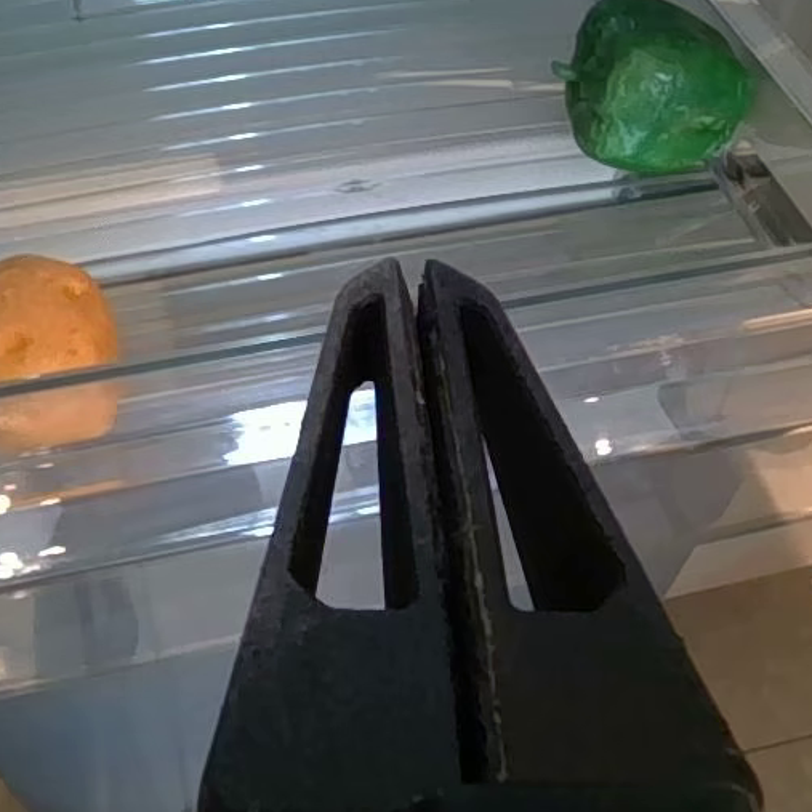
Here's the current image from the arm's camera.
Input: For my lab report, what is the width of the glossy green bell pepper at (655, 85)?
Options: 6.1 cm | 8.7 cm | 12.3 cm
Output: 8.7 cm
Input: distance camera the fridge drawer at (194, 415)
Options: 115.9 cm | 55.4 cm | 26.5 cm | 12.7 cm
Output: 26.5 cm
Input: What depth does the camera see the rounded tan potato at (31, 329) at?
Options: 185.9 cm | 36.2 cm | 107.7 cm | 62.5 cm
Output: 36.2 cm
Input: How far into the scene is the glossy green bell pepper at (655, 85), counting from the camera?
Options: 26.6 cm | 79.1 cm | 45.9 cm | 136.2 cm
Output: 45.9 cm
